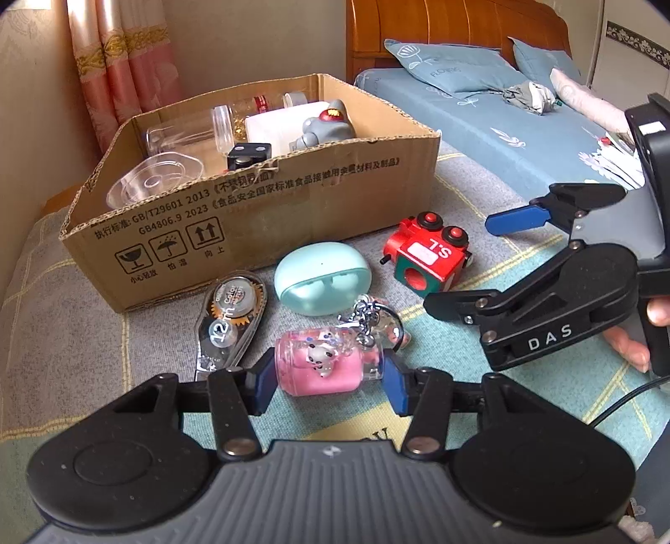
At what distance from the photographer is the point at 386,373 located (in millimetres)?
119

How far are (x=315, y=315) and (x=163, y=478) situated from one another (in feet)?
0.436

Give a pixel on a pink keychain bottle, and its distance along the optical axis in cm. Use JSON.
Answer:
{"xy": [324, 368], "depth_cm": 12.6}

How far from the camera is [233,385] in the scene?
0.087 metres

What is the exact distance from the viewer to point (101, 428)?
0.175 feet

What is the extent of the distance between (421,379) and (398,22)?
1330 mm

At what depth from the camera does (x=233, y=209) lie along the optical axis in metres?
0.157

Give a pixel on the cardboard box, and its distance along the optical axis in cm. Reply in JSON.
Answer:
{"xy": [251, 210], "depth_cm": 16.3}

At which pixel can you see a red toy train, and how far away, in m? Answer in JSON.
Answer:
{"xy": [429, 260], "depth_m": 0.169}

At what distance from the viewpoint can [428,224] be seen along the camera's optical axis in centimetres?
18.8

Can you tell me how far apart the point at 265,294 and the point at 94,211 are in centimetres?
13.3

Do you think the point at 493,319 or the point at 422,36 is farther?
the point at 422,36

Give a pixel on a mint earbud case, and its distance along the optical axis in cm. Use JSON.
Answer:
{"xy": [322, 278], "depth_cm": 16.9}

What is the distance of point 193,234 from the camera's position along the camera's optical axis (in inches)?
6.21

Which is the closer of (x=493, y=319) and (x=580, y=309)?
(x=580, y=309)

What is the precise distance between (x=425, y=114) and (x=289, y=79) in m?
0.588

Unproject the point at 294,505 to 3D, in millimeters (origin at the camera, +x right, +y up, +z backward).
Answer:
(-6, -39, -43)

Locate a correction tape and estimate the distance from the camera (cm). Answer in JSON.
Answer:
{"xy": [230, 313], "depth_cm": 16.5}

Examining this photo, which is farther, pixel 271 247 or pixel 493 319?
pixel 271 247

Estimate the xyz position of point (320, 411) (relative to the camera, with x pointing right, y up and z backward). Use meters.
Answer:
(-0.005, -0.064, -0.141)

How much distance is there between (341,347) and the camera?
0.429ft

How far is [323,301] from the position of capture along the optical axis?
17.0cm
